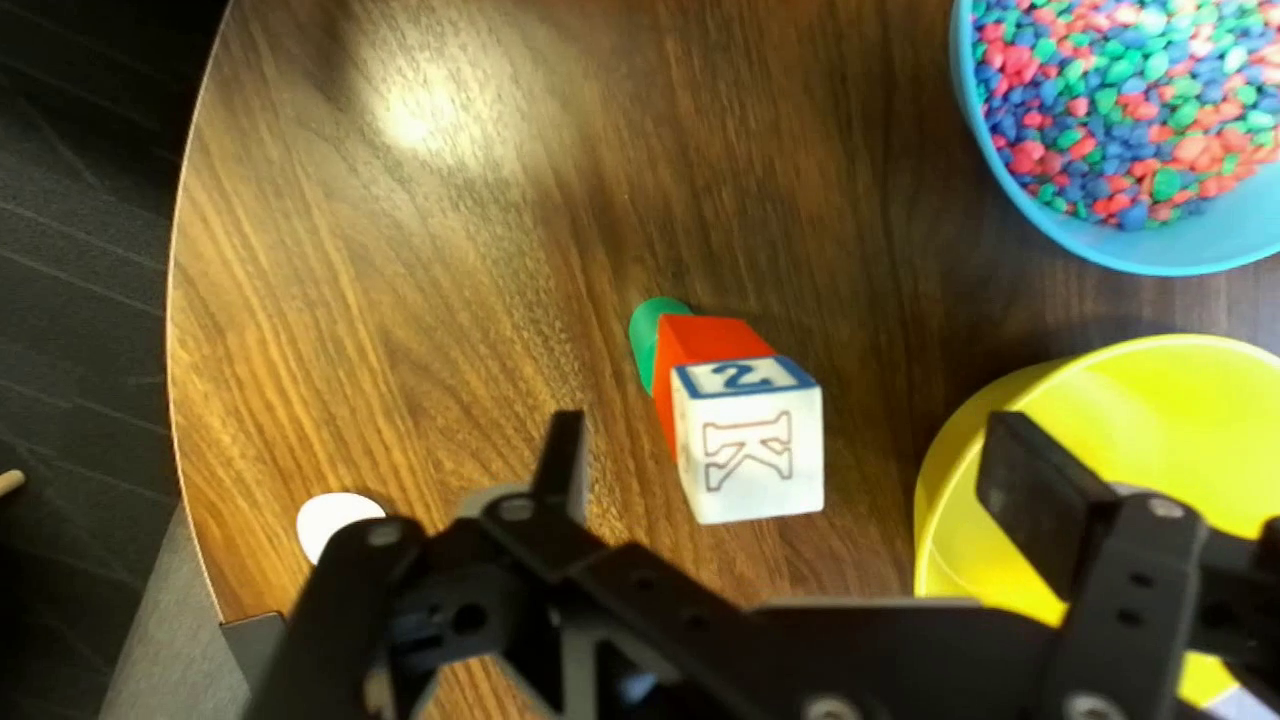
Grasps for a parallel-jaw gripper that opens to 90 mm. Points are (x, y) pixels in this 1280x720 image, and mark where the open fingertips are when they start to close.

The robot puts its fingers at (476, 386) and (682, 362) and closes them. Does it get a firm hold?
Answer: No

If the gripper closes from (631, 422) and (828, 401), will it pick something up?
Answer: Yes

